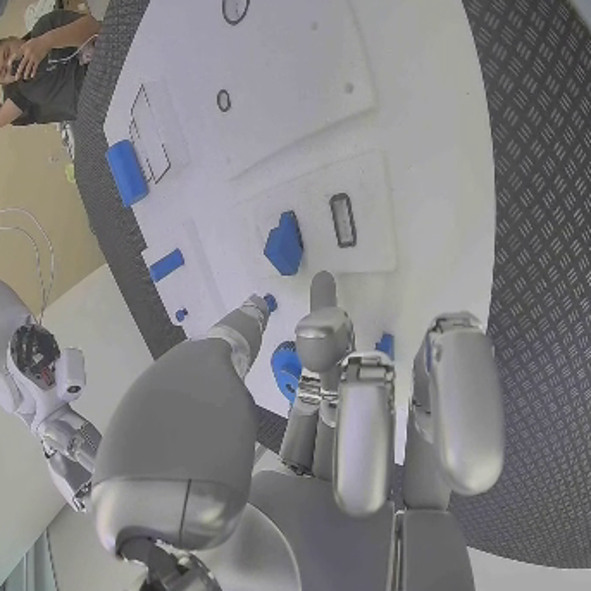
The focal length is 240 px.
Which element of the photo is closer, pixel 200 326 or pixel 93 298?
pixel 200 326

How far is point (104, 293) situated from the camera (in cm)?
116.1

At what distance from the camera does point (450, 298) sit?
11.6cm

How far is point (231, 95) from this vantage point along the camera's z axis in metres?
0.132

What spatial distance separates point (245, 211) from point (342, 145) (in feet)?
0.263

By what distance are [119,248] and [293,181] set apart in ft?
1.532

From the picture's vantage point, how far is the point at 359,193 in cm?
11.9

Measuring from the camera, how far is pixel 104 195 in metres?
0.359

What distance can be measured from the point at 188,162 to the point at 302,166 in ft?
0.381

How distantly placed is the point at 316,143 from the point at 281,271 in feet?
0.214

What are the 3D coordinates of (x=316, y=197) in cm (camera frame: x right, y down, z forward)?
(1.2, -4.6, 13.3)

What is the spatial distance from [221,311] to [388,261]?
0.185 meters

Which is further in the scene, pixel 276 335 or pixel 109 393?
pixel 109 393

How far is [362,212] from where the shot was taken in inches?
4.77

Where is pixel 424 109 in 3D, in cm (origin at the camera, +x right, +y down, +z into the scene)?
(6.0, -7.0, 8.9)

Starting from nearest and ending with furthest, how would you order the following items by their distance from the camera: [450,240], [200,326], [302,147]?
1. [450,240]
2. [302,147]
3. [200,326]

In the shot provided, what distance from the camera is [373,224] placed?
0.397ft

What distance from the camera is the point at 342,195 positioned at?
0.123 metres

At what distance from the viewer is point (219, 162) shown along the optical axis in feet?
0.559

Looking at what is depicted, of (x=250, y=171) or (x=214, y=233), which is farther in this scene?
(x=214, y=233)

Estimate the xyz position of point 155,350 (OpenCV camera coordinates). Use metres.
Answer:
(-0.383, 0.113, 0.559)

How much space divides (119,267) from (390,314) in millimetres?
588

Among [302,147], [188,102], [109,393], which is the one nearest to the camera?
[302,147]
